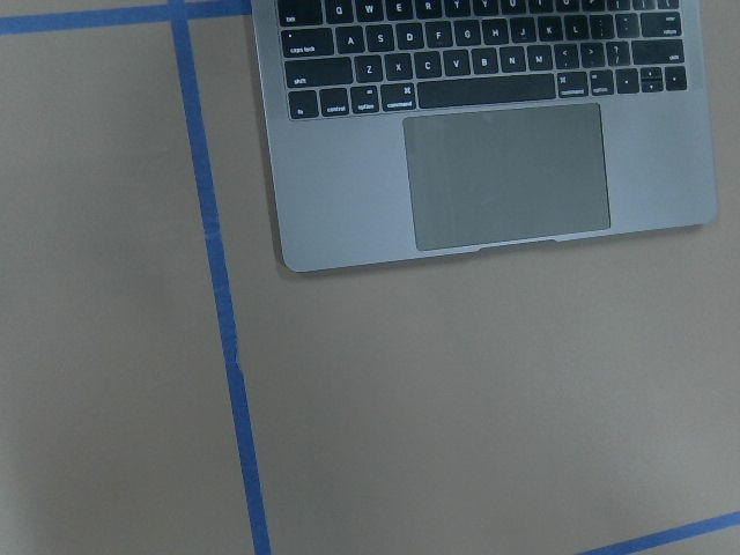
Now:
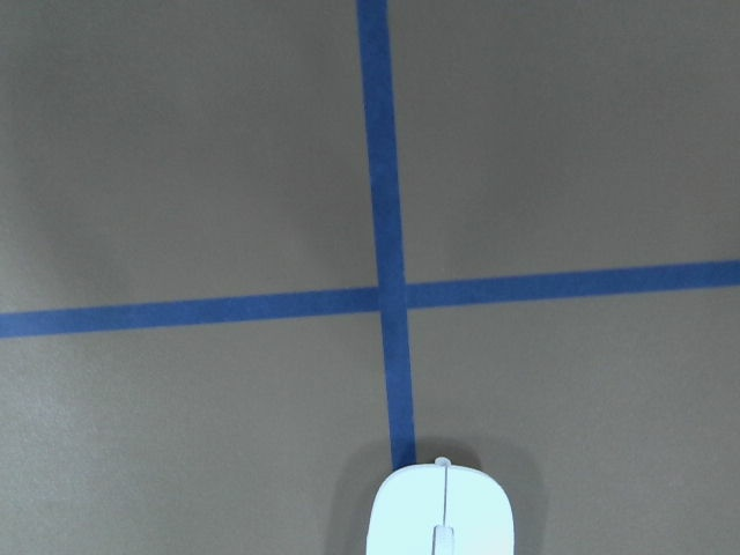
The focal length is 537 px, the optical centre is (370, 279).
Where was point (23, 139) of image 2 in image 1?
out of view
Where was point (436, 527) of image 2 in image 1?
out of view
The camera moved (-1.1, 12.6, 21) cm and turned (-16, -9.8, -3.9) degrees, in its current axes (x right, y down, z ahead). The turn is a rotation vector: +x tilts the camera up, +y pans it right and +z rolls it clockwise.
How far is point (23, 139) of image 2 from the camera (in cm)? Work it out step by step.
In image 1: out of view, so can't triangulate
Depth by eye ≈ 18.0 cm
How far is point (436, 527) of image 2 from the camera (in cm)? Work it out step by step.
In image 1: out of view, so can't triangulate
Depth by eye ≈ 19.2 cm
